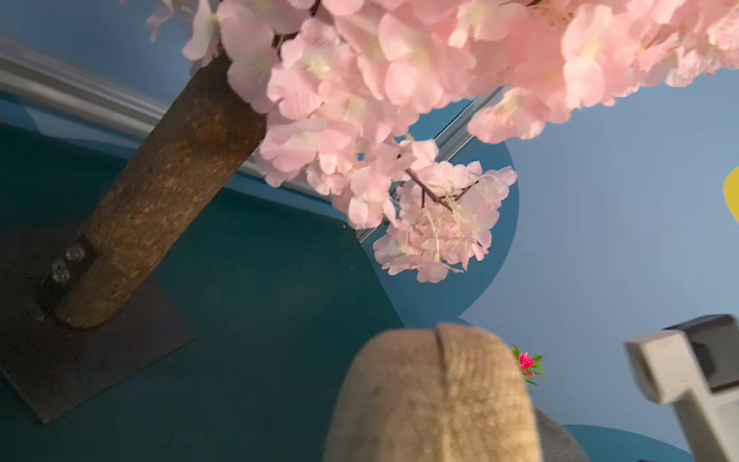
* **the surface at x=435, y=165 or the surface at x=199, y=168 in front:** The surface at x=199, y=168.
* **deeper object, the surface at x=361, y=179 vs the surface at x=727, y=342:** The surface at x=361, y=179.
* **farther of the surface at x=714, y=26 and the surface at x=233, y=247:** The surface at x=233, y=247.
